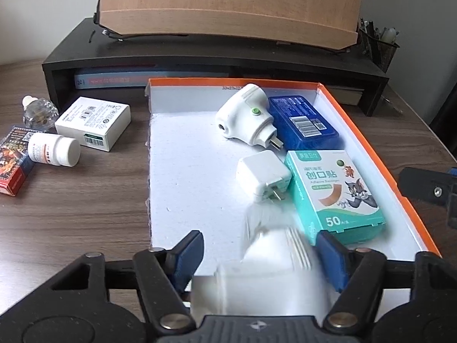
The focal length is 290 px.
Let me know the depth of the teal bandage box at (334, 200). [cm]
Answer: Roughly 25 centimetres
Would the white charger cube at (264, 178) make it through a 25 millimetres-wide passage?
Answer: No
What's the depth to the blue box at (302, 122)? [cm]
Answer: Roughly 32 centimetres
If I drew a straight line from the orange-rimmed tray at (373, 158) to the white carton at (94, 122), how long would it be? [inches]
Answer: Roughly 12 inches
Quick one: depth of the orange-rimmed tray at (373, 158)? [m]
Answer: Roughly 0.29 metres
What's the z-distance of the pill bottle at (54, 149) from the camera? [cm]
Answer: Roughly 23 centimetres
